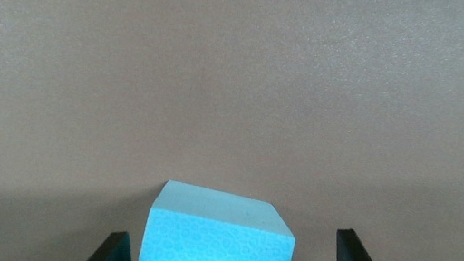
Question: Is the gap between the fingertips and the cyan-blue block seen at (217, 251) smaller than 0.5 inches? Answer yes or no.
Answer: No.

